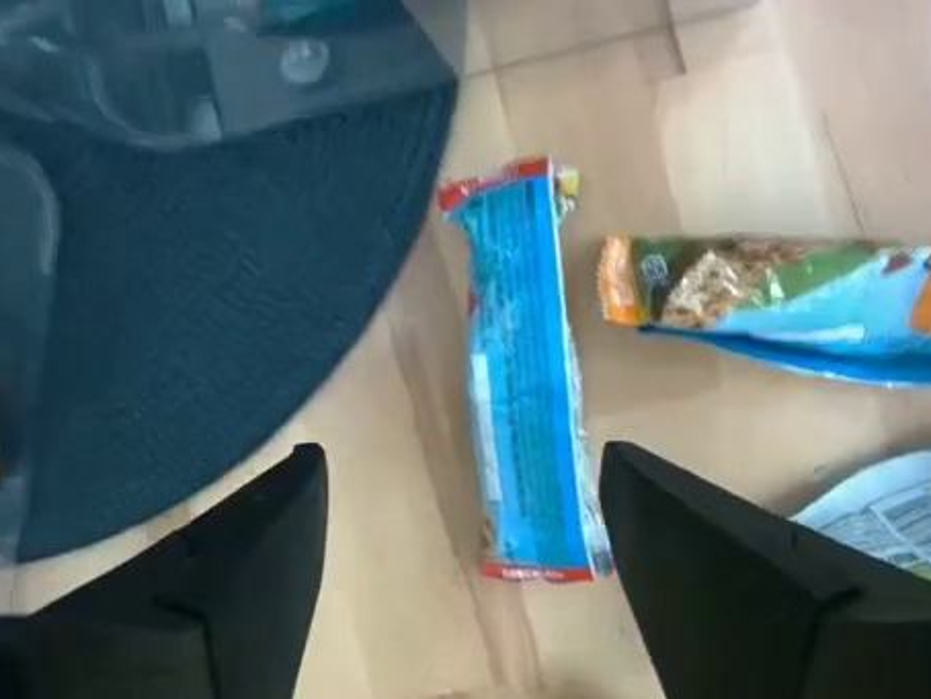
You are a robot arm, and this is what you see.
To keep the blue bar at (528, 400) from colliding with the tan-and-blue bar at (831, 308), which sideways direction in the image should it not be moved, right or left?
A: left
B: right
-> B: right
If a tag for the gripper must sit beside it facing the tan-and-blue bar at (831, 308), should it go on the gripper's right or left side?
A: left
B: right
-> B: right
